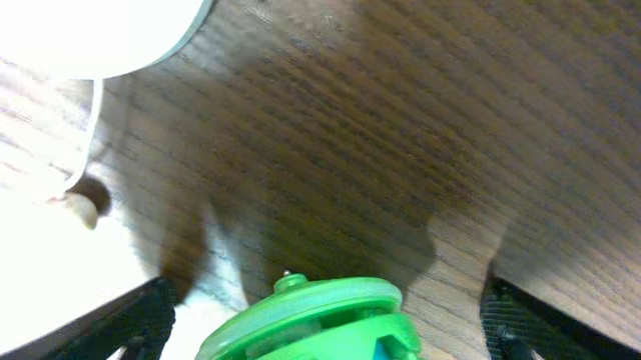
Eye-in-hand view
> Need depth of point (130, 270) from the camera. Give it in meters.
0.091 meters
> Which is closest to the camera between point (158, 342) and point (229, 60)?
point (229, 60)
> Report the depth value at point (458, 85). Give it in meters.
0.071 meters
